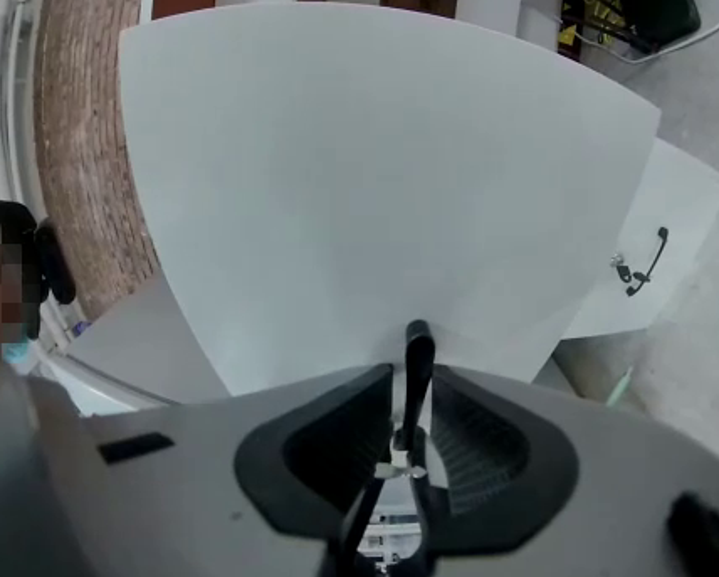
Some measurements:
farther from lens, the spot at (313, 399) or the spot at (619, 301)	spot at (619, 301)
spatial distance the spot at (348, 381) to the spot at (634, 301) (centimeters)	47.1
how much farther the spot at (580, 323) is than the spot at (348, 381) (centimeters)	20.4
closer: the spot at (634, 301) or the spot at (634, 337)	spot at (634, 301)
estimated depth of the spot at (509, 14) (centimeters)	30.1
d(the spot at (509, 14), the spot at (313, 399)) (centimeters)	76.0
